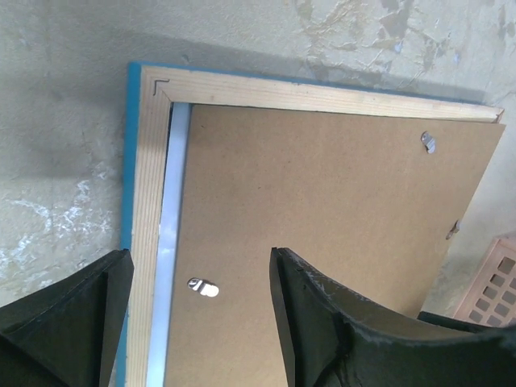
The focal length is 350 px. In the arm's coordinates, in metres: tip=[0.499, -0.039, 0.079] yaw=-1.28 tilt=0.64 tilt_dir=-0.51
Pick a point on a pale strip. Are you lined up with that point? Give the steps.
Pale strip: pixel (171, 201)
Where the gripper would land if it went straight down: (159, 208)
Error right in the image ≈ 0.007 m
Error up in the image ≈ 0.003 m
Image right, in the arm's axes = (cos(yaw), sin(yaw)) = (cos(-1.28), sin(-1.28)) = (0.287, -0.958)
Image up, in the arm's axes = (-sin(yaw), cos(yaw)) = (0.958, 0.287)
Move = error right × image right + error up × image up = 0.007 × (0.287, -0.958) + 0.003 × (0.958, 0.287) = (0.005, -0.006) m
New position = tip + move = (0.499, -0.039) + (0.005, -0.006) = (0.504, -0.045) m
Distance to move = √(0.005² + (-0.006)²) = 0.008 m
Lined up (within 0.02 m)? 0.008 < 0.02, so yes
